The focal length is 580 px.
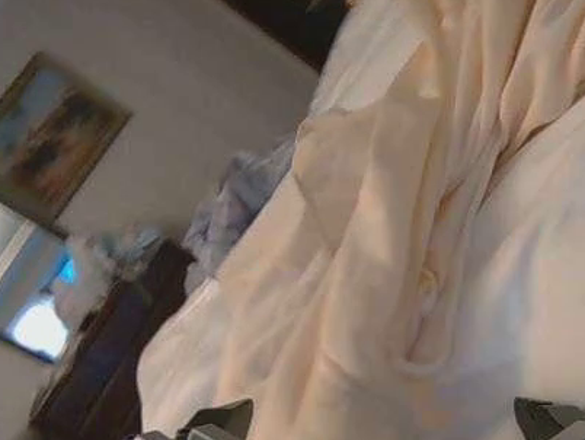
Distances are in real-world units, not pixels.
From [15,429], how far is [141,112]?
80.11 inches

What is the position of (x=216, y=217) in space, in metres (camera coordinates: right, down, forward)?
(-0.165, -0.002, 1.297)

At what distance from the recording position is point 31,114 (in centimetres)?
366.5

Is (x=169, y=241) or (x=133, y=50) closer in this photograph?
(x=169, y=241)

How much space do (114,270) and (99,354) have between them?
450 millimetres

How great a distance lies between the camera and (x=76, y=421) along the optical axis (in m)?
2.992

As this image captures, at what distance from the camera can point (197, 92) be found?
3.942 metres

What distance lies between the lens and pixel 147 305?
10.387ft

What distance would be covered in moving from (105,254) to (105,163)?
31.53 inches

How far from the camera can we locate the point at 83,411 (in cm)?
301.0

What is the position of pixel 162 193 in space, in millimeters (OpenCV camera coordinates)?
(-817, -161, 3787)

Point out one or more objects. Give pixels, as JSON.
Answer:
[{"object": "clothes", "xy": [440, 169]}]

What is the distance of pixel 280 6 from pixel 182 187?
133.0cm

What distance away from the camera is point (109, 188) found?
3712mm

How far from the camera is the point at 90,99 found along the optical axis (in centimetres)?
376.5

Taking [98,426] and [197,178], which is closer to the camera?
[98,426]

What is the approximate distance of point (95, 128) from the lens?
3.746 m
